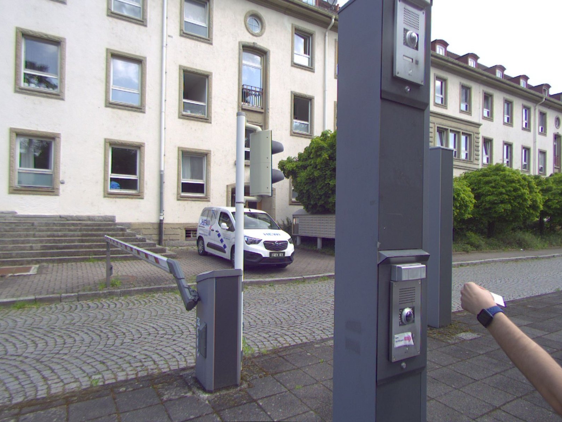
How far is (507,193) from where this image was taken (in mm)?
18506

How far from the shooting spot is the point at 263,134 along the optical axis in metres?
3.10

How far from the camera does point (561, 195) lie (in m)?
22.0

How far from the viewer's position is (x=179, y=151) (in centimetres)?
1510

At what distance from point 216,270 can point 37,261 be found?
5.05 m

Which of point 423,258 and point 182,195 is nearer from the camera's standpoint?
point 423,258

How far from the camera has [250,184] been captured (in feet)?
10.3

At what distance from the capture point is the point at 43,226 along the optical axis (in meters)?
10.6

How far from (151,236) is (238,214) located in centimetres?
1253

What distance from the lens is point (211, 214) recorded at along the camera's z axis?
11.8 meters

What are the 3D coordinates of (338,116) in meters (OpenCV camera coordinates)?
(0.23, -0.36, 1.40)

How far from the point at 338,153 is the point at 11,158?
14.4 metres

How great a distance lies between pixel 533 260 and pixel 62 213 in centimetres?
1810

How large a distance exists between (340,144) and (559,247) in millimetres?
24570

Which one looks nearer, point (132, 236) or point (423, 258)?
point (423, 258)

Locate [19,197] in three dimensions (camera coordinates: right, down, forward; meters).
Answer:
(-9.41, -0.45, 11.96)

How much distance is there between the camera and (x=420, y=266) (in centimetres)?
452

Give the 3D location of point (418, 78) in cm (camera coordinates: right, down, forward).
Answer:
(50, -47, 130)

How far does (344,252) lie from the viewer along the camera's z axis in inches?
545

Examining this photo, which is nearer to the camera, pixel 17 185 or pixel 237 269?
pixel 237 269

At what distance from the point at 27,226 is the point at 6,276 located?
127 inches

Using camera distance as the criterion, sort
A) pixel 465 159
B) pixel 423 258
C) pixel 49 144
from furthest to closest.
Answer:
pixel 465 159
pixel 49 144
pixel 423 258

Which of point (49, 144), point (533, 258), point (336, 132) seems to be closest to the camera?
point (336, 132)
